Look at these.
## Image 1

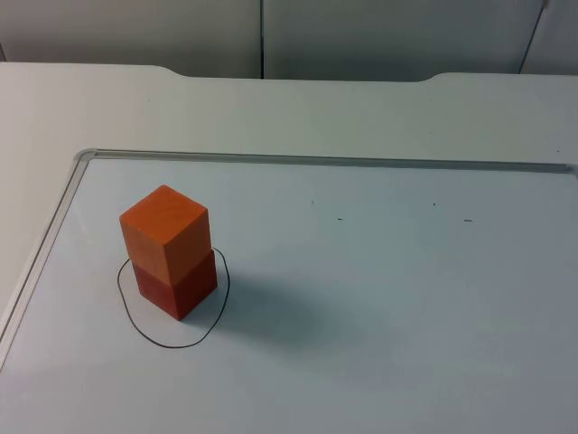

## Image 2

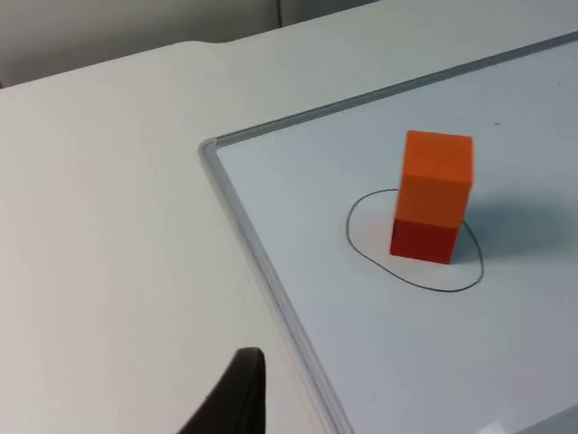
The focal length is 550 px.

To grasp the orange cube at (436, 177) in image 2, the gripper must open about 5.0 cm.
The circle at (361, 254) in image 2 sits 47.6 cm from the camera.
